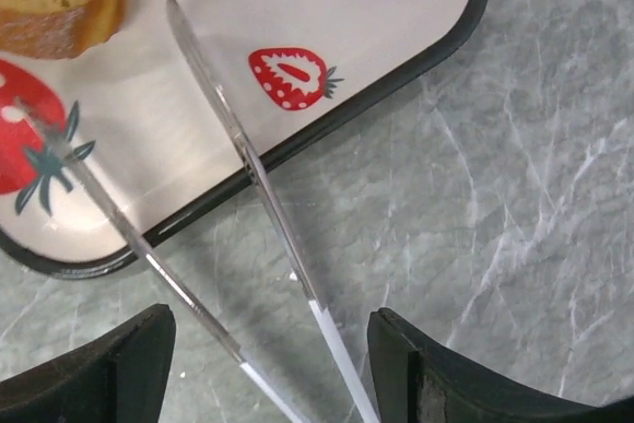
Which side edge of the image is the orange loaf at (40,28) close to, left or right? left
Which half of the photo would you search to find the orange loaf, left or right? left
